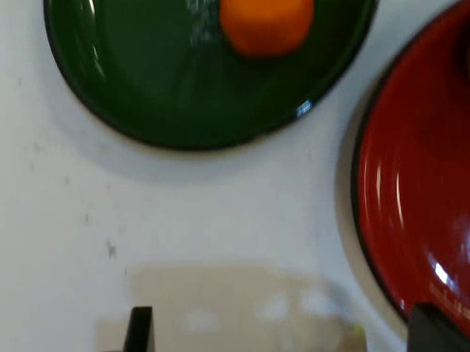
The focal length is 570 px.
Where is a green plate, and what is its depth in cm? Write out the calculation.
Position in the image: (144, 98)
Endpoints: (61, 72), (343, 72)
Apparent size = 343 - 61 = 282 px
Physical size: about 18.6 cm
Depth = focal length * physical size / apparent size = 570 * 18.6 / 282 = 37.6 cm
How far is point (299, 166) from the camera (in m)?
0.384
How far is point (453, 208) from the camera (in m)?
0.357
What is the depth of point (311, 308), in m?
0.374
